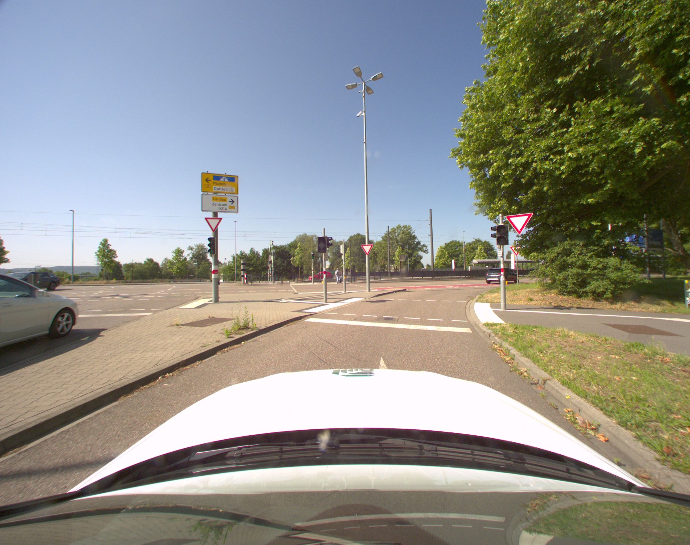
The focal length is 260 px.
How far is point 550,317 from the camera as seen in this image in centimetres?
765

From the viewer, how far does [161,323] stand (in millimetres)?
7000

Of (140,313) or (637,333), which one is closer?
(637,333)

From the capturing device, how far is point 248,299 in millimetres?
13936

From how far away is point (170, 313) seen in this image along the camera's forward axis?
8.72 meters

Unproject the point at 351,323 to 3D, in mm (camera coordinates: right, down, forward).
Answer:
(54, 1501, 7463)

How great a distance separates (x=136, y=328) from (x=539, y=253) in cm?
1619

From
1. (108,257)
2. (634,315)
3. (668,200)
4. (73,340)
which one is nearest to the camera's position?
(73,340)

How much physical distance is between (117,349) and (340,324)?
470cm

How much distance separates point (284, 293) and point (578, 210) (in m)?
16.3

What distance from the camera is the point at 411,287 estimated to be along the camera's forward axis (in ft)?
67.3

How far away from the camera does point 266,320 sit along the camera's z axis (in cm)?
737

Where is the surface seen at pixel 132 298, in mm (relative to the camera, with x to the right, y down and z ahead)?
(-12152, 1520, 14405)

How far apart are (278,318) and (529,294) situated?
11907mm

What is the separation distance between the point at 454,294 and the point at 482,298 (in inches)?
95.1

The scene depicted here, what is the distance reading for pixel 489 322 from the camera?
23.3ft

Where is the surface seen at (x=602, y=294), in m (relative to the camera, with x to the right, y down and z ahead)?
(10.82, 1.00, 11.06)

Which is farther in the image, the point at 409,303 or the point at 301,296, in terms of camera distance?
the point at 301,296

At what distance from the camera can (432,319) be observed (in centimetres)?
803

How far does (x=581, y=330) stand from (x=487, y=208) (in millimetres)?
9176

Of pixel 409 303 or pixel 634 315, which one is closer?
pixel 634 315

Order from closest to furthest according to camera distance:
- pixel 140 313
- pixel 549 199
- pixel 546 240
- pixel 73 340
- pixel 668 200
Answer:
pixel 73 340 < pixel 140 313 < pixel 549 199 < pixel 546 240 < pixel 668 200

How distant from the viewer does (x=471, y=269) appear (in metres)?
33.9
